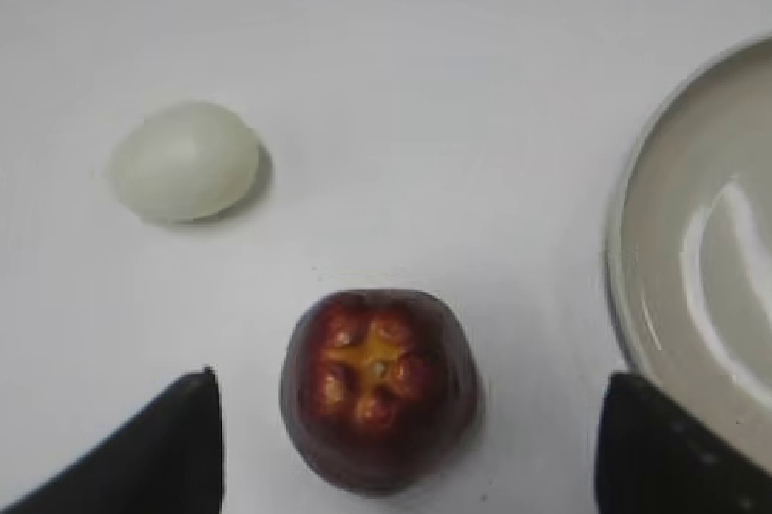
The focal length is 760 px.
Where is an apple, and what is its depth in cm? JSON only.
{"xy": [379, 378], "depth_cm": 22.9}
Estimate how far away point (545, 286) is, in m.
0.310
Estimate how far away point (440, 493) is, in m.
0.287
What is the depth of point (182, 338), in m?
0.299
